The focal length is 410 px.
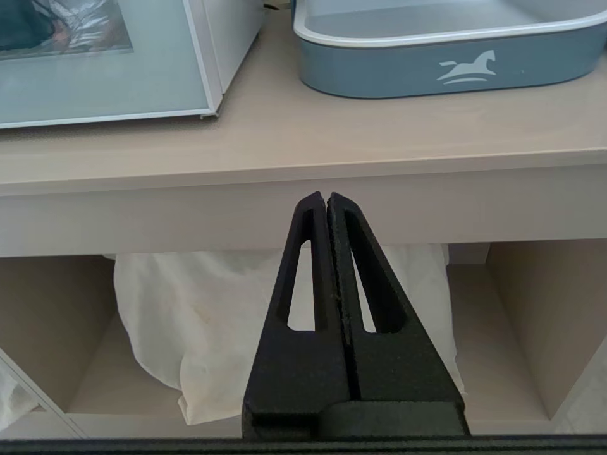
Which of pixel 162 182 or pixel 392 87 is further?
pixel 392 87

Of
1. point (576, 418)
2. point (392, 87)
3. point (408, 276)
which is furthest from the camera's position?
point (576, 418)

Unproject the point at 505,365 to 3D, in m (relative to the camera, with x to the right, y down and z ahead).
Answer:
(0.347, 0.238, 0.717)

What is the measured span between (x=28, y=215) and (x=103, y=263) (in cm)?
48.2

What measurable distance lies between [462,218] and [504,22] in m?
0.354

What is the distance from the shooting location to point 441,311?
0.648 metres

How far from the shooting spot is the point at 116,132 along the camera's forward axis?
1.387 feet

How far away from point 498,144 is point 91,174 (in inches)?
13.92

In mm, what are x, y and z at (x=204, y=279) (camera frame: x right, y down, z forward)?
(-145, 74, 596)

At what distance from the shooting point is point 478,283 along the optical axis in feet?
2.763

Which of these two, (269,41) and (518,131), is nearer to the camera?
(518,131)

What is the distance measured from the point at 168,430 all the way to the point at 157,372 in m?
0.111

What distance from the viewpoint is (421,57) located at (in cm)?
40.0

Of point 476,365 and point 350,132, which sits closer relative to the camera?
point 350,132

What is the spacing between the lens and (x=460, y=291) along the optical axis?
0.832 m

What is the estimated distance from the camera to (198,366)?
2.255 ft

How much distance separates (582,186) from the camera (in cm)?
35.6

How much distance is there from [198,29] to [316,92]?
0.149m

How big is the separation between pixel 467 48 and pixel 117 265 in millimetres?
521

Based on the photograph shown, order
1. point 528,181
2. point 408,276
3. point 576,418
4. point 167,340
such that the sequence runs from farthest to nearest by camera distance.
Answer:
point 576,418
point 167,340
point 408,276
point 528,181

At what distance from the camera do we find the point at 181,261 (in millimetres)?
581

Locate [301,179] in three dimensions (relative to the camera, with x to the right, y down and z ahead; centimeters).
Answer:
(-0.3, -4.2, 35.2)

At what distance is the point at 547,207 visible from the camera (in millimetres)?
374
